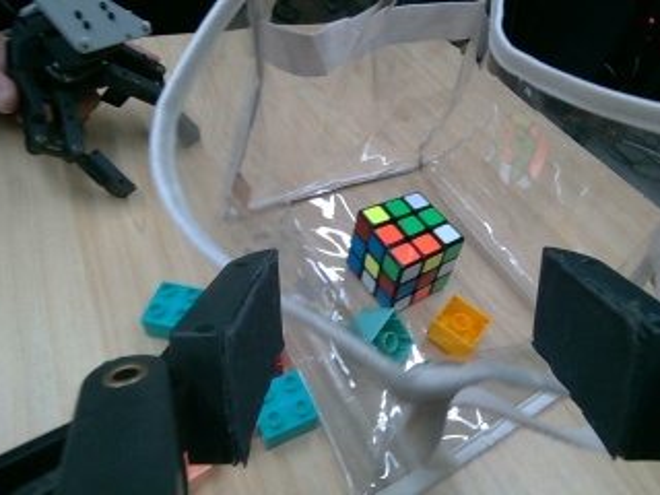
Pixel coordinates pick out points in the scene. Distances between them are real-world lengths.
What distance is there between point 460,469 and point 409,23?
288 mm

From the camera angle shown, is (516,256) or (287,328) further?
(516,256)

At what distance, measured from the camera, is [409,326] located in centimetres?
31.7

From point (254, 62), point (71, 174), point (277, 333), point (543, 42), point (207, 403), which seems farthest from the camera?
point (543, 42)

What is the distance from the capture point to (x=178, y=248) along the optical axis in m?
0.347

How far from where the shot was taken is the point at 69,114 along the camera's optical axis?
34.3 cm

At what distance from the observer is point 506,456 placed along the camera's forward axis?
0.859ft

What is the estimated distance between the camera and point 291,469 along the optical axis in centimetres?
25.1

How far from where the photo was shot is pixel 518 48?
152.3 cm

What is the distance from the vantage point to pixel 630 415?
6.7cm

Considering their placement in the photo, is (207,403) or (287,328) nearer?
(207,403)

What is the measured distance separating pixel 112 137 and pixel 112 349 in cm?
22.1

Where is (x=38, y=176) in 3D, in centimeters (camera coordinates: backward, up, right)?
(-38.3, 5.8, -23.5)

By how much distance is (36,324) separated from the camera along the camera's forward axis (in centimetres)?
29.7

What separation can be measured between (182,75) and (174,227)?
20.8cm

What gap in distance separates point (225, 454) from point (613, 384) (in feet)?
0.211

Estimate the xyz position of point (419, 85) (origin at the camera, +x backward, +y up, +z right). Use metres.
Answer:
(-0.375, 0.138, 0.077)

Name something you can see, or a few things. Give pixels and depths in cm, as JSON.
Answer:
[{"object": "cube", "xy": [403, 250], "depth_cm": 28.8}, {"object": "orange brick", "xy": [458, 326], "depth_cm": 29.9}, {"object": "teal brick", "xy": [384, 333], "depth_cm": 28.7}]
